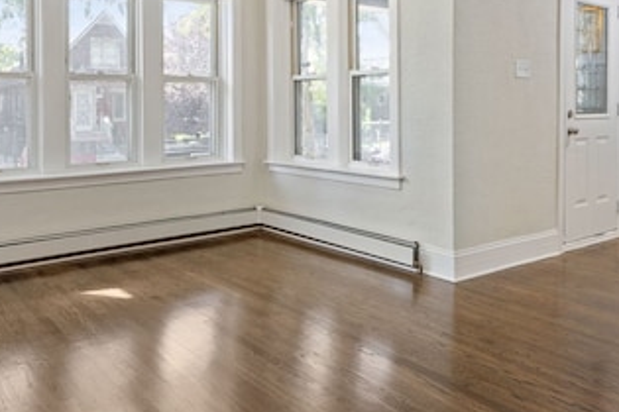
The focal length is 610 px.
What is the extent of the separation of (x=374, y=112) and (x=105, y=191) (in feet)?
7.13

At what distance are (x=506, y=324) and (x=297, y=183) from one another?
7.77ft

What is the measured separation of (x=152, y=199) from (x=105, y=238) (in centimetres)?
50

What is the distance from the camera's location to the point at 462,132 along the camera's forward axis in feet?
13.2

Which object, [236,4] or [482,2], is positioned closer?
[482,2]

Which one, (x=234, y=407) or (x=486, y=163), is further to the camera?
(x=486, y=163)

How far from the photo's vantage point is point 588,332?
325cm

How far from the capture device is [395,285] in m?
3.99

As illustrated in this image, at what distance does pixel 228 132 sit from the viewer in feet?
17.6

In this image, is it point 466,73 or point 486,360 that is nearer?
point 486,360

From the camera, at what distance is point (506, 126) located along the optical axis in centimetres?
428

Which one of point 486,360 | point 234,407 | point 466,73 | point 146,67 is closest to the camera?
point 234,407

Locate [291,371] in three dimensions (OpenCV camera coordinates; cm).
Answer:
(-9, 69, 269)

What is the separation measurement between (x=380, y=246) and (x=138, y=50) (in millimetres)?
2451

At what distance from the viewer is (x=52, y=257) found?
14.3 feet

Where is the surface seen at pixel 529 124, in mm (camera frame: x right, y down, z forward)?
(1554, -603, 4446)

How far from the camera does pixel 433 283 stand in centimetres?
403

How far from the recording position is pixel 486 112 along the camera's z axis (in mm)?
4147

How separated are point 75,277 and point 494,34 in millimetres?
3264

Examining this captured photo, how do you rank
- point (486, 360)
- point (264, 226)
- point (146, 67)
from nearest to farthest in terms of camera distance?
point (486, 360) < point (146, 67) < point (264, 226)

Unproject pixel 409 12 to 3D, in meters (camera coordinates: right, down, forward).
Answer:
(0.68, -1.34, 4.12)

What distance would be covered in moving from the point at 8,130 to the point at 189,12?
1.84 metres

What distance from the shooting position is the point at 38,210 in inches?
169
